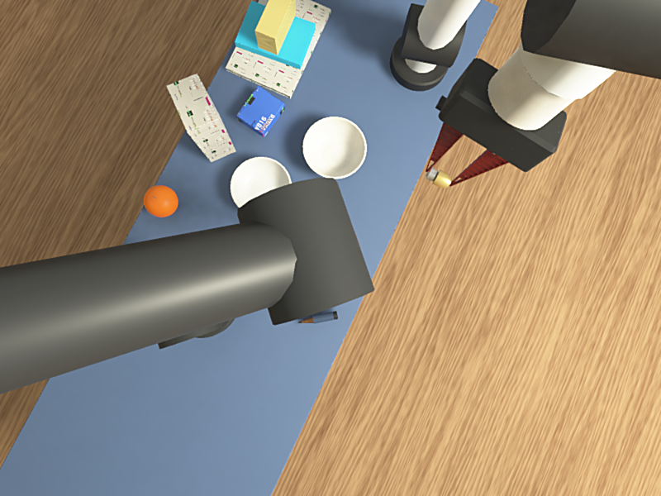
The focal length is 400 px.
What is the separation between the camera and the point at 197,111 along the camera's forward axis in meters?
0.730

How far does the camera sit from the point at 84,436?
0.830 metres

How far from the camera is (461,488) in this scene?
5.369 ft

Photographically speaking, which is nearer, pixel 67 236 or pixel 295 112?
pixel 295 112

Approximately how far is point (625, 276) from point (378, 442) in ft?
4.210

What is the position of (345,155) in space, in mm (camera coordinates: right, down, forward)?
(35, -210, 910)

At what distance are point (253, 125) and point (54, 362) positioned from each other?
70.7 cm

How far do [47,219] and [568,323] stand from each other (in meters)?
2.241

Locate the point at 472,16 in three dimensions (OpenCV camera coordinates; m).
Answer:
(0.339, -0.552, 0.961)

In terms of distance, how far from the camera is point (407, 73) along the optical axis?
2.962 feet

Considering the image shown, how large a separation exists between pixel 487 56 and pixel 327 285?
187.0 centimetres

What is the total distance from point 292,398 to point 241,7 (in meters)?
1.717

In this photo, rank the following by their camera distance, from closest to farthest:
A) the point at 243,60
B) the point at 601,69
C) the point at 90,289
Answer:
1. the point at 90,289
2. the point at 601,69
3. the point at 243,60

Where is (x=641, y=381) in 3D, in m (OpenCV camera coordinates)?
(1.325, 0.568, 1.712)

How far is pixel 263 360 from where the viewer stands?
0.861 metres

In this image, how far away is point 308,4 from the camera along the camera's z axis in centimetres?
93.4

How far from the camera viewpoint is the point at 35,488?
816mm

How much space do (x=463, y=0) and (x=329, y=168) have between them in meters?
0.406

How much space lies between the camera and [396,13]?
954mm

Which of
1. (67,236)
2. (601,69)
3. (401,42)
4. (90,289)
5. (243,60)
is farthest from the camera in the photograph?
(67,236)

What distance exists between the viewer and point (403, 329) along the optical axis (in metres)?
1.691

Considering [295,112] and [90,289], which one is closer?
[90,289]

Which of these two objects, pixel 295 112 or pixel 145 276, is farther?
pixel 295 112
